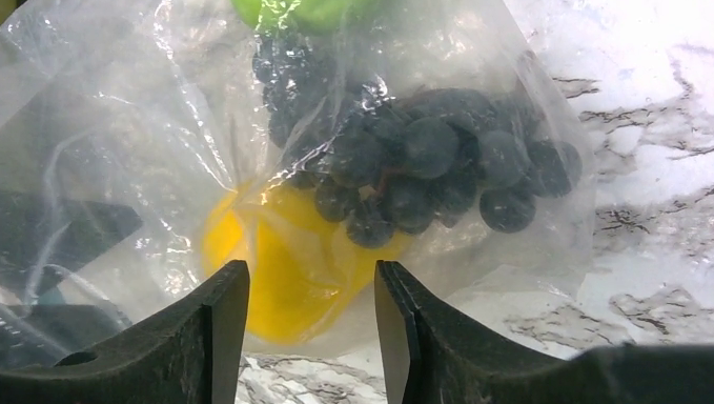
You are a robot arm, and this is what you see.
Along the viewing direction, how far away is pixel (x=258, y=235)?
15.9 cm.
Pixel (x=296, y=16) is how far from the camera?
15.4 cm.
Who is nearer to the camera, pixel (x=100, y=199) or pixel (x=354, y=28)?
Pixel (x=354, y=28).
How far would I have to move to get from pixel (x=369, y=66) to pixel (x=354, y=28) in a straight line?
1.4 cm.
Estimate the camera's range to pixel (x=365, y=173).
15.4 cm.
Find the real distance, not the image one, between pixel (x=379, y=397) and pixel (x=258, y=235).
13.0 cm.
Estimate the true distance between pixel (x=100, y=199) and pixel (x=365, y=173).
14.7 cm.
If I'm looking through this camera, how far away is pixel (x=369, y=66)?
16.1 cm.
